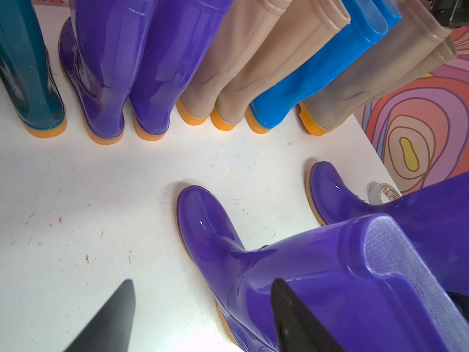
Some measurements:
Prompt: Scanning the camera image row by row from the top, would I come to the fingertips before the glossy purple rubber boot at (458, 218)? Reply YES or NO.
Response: NO

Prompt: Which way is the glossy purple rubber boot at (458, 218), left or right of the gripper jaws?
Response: right

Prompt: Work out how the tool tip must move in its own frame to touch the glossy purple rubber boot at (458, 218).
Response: 34.4 cm right, 10.7 cm down and 17.5 cm forward

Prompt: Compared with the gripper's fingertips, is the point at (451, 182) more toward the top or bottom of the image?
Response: top

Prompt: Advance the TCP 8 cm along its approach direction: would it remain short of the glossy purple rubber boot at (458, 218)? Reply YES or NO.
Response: YES

